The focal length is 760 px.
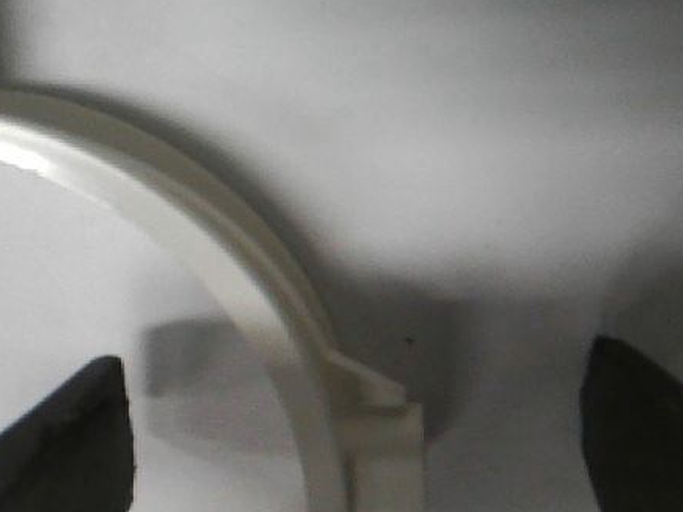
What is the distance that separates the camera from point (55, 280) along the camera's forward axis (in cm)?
13.1

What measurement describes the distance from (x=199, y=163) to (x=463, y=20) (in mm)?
47

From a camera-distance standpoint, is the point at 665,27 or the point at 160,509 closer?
the point at 665,27

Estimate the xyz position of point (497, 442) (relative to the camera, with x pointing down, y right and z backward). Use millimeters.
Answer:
(32, 27, -133)

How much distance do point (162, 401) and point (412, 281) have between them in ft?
0.159

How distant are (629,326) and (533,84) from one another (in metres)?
0.043

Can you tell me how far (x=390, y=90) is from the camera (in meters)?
0.117

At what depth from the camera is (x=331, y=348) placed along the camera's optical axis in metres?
0.120

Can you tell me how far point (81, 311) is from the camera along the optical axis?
13.2 centimetres

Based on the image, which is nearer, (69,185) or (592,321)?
(69,185)

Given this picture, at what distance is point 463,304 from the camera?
0.126m

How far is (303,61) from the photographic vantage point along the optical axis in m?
0.116

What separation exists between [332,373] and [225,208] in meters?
0.029

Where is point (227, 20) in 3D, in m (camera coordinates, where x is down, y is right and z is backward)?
(-0.036, -0.017, -0.115)

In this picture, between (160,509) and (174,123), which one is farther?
(160,509)

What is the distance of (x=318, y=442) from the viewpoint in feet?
0.376

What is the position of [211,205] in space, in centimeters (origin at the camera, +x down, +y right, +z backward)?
(-0.7, -1.9, -11.0)

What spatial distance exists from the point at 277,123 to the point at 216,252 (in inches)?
1.00

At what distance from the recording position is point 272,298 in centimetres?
10.8

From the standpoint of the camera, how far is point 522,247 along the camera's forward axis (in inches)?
4.82
